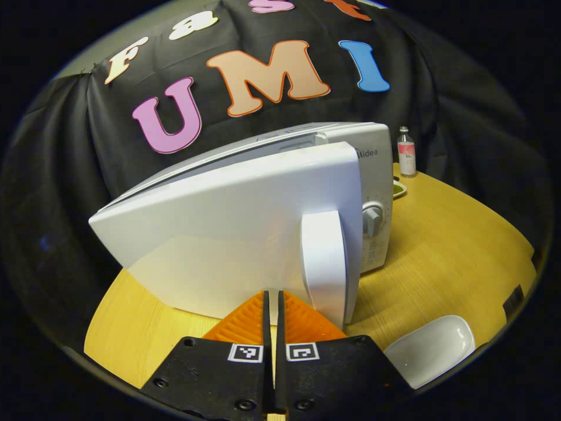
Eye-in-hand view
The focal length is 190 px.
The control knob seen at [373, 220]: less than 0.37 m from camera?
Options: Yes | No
Yes
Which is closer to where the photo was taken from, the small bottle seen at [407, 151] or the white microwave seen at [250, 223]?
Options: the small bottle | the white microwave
the white microwave
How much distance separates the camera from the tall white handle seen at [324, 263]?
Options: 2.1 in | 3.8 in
3.8 in
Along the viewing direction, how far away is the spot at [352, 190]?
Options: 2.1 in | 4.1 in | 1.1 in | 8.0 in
4.1 in
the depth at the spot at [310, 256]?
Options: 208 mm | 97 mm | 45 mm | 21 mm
97 mm
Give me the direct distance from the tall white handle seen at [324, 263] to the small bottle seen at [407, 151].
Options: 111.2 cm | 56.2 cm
56.2 cm
